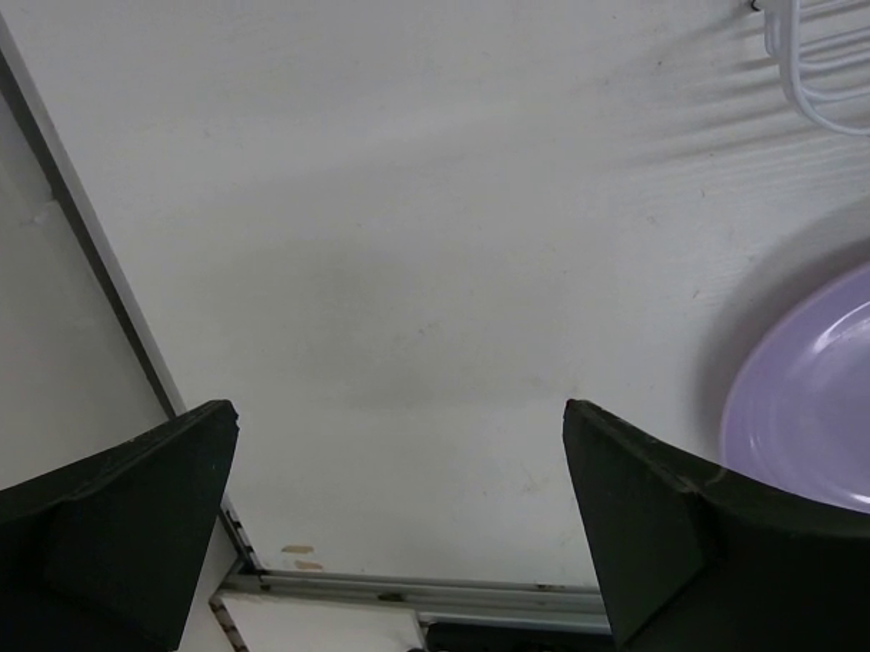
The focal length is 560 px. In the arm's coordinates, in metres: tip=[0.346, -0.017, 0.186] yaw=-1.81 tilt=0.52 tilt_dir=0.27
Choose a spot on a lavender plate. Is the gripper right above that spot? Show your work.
Lavender plate: at (815, 415)
Spot straight below the gripper: (493, 248)
Gap right in the image ~ 0.173 m
Gap up in the image ~ -0.078 m
Image right, in the arm's axes = (cos(yaw), sin(yaw)) = (cos(-1.81), sin(-1.81)) = (-0.237, -0.972)
Image up, in the arm's axes = (-sin(yaw), cos(yaw)) = (0.972, -0.237)
Move = gap right * image right + gap up * image up = 0.173 * (-0.237, -0.972) + (-0.078) * (0.972, -0.237) = (-0.117, -0.150) m
New position = tip + move = (0.346, -0.017) + (-0.117, -0.150) = (0.229, -0.167) m
Length of the move = sqrt((-0.117)**2 + (-0.150)**2) = 0.190 m
Lined up (within 0.02 m)? 0.190 >= 0.02, so no
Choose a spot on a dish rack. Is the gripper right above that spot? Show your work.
Dish rack: at (815, 65)
Spot straight below the gripper: (493, 248)
Gap right in the image ~ 0.129 m
Gap up in the image ~ 0.085 m
Image right, in the arm's axes = (cos(yaw), sin(yaw)) = (cos(-1.81), sin(-1.81)) = (-0.237, -0.972)
Image up, in the arm's axes = (-sin(yaw), cos(yaw)) = (0.972, -0.237)
Move = gap right * image right + gap up * image up = 0.129 * (-0.237, -0.972) + 0.085 * (0.972, -0.237) = (0.052, -0.146) m
New position = tip + move = (0.346, -0.017) + (0.052, -0.146) = (0.398, -0.163) m
Length of the move = sqrt(0.052**2 + (-0.146)**2) = 0.155 m
Lined up (within 0.02 m)? 0.155 >= 0.02, so no
